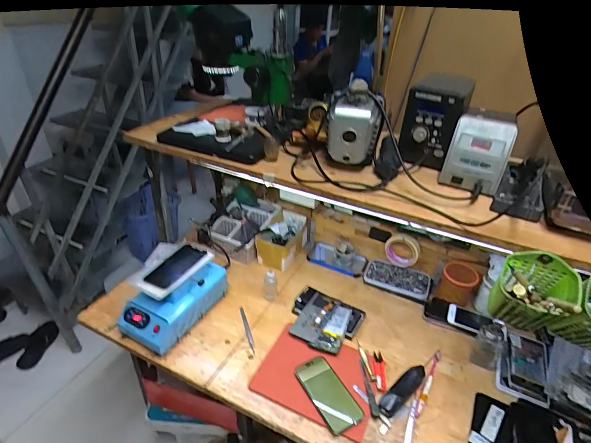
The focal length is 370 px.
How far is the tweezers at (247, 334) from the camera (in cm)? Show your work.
Edges: (241, 306), (254, 355)
True span across the view ≈ 12.8 cm
Span in pixels = √((254 − 241)² + (355 − 306)²) = 51 px
Depth = focal length × true span / span in pixels = 370 × 12.8 / 51 = 92.9 cm
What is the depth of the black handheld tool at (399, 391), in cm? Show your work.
Edges: (424, 366), (381, 413)
True span across the view ≈ 13.5 cm
Span in pixels = √((424 − 381)² + (413 − 366)²) = 64 px
Depth = focal length × true span / span in pixels = 370 × 13.5 / 64 = 78.0 cm
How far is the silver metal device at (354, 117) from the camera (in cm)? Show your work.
Edges: (357, 79), (354, 166)
True span across the view ≈ 17.0 cm
Span in pixels = √((357 − 354)² + (166 − 79)²) = 87 px
Depth = focal length × true span / span in pixels = 370 × 17.0 / 87 = 72.3 cm
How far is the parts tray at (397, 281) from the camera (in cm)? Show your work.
Edges: (365, 268), (430, 290)
True span across the view ≈ 19.6 cm
Span in pixels = √((430 − 365)² + (290 − 268)²) = 69 px
Depth = focal length × true span / span in pixels = 370 × 19.6 / 69 = 105.1 cm
